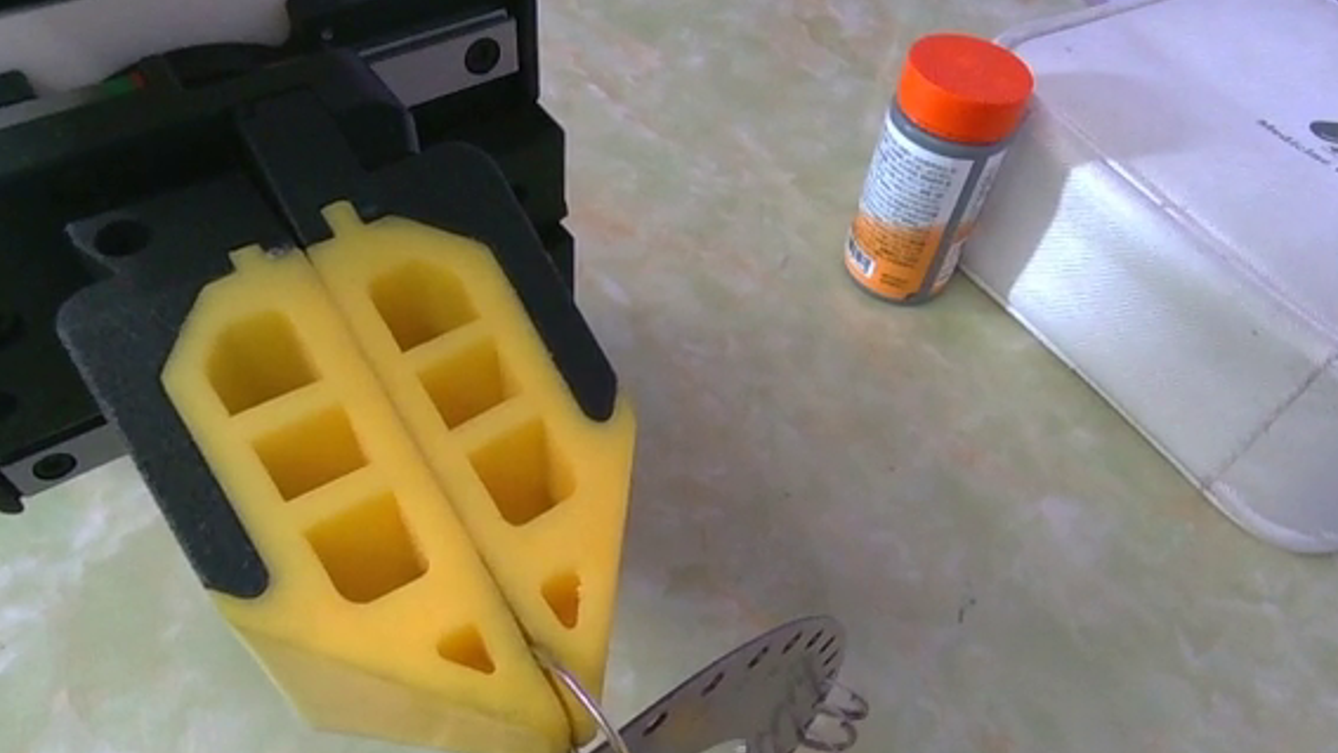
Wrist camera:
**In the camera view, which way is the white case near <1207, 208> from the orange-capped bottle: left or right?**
right

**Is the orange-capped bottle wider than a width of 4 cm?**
yep

